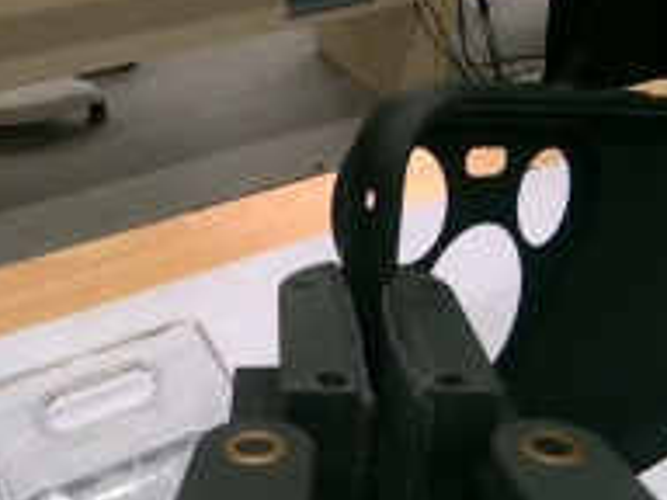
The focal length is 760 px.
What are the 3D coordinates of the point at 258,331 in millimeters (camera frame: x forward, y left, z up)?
(429, 43, -47)

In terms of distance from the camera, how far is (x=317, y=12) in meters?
1.598

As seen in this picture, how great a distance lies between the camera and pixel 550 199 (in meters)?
0.538

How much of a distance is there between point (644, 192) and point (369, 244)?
0.252ft

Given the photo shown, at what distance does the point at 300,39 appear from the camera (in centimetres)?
233.1

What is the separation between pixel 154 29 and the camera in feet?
4.769

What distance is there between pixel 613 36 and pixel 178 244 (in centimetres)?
127.7

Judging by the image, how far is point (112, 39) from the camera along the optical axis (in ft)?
4.673

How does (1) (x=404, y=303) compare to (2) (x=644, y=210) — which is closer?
(1) (x=404, y=303)

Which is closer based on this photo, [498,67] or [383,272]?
[383,272]

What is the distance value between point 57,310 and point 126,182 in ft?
4.253

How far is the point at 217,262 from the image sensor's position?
509 mm

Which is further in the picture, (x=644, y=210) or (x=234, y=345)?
(x=234, y=345)

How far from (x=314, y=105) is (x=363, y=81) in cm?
17.5

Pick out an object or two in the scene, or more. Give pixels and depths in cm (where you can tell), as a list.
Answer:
- slotted handle (102, 390)
- case (658, 286): 16.8 cm

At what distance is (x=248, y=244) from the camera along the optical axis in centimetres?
52.3

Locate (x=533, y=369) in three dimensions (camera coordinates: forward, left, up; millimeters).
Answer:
(149, -39, -24)

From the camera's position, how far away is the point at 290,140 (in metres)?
1.859
